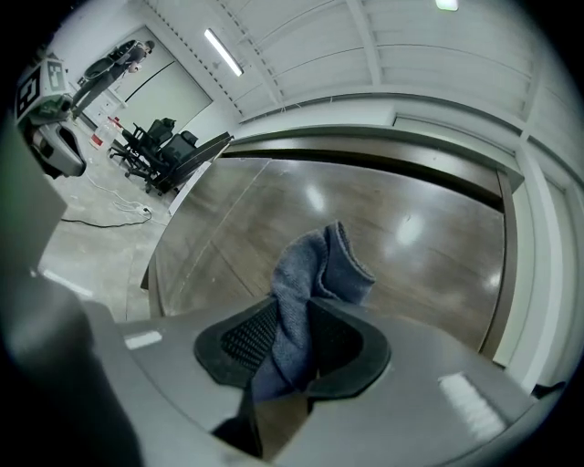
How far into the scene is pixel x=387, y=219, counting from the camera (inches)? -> 4.5 inches
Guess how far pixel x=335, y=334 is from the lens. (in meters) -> 0.069 meters
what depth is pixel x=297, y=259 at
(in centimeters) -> 10.7 centimeters
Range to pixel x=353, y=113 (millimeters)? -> 1194 millimeters
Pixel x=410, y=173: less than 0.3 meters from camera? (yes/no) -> Yes
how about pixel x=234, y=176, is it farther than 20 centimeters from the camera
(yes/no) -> Yes
